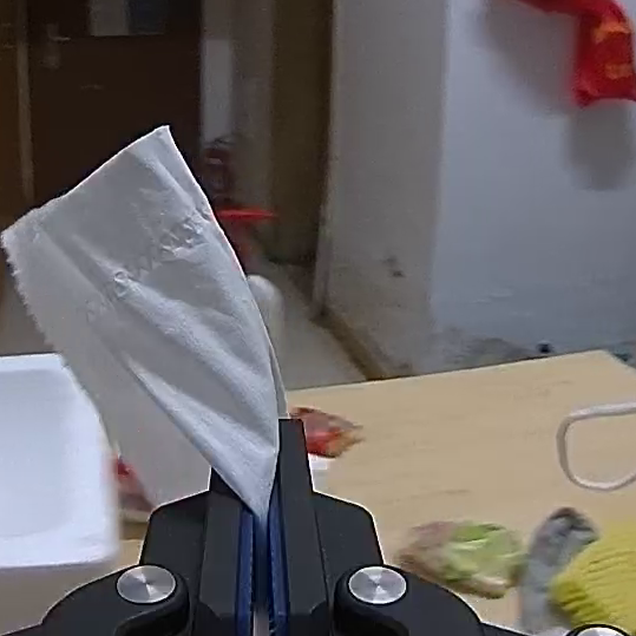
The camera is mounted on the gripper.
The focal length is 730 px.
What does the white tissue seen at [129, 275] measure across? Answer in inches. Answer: 1.2
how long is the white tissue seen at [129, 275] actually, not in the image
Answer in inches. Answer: 2.2
